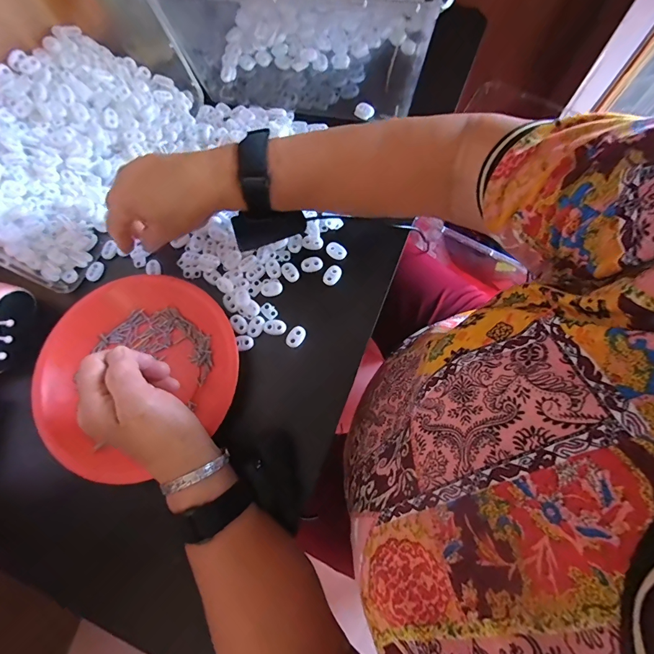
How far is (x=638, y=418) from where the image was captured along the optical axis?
155 millimetres

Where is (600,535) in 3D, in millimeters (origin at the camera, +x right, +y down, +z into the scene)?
(114, 87, 155)

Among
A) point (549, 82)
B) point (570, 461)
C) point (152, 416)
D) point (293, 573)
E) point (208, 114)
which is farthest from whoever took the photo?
point (549, 82)

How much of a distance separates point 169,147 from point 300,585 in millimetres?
473

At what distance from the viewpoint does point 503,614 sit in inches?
6.65

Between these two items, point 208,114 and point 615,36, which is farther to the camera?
point 615,36

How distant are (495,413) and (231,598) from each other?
8.91 inches

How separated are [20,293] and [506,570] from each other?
482 millimetres

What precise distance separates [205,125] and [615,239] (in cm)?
43.9

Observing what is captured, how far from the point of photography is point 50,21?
45.2 centimetres

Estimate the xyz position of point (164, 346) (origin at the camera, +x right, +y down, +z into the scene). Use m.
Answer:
(-0.169, 0.020, 0.385)

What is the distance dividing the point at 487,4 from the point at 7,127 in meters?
0.664

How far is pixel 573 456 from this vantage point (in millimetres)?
175

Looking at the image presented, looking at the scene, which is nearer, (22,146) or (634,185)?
(634,185)

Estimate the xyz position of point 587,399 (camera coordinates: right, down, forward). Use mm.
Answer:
(122, 34, 174)

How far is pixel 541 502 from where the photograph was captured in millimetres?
182

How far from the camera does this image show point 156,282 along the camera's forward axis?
384mm

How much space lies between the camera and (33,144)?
0.403 meters

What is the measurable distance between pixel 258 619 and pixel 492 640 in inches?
6.93

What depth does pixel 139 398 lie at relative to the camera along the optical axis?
0.838 feet

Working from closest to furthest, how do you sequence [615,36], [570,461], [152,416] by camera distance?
[570,461], [152,416], [615,36]

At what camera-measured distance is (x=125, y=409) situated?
0.833 ft

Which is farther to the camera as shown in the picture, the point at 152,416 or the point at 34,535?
the point at 34,535
